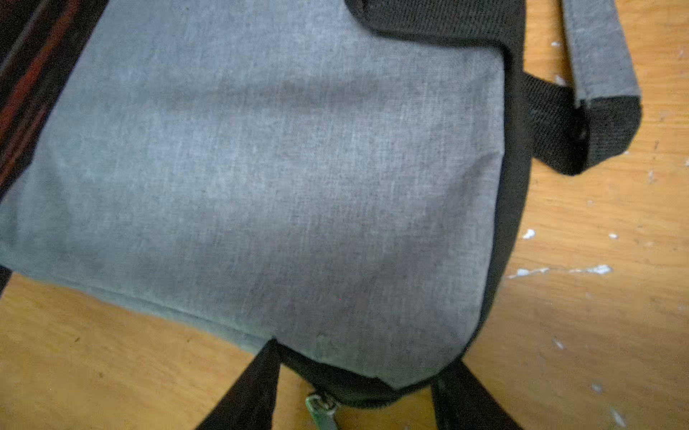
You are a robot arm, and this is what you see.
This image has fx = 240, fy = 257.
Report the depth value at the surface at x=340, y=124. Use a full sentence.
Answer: The estimated depth of the surface at x=340, y=124 from the camera is 10.6 cm.
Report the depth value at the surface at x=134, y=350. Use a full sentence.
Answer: The estimated depth of the surface at x=134, y=350 from the camera is 13.9 cm.
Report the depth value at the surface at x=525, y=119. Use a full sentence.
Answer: The estimated depth of the surface at x=525, y=119 from the camera is 10.2 cm.
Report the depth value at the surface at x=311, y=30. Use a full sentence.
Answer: The estimated depth of the surface at x=311, y=30 from the camera is 11.7 cm.
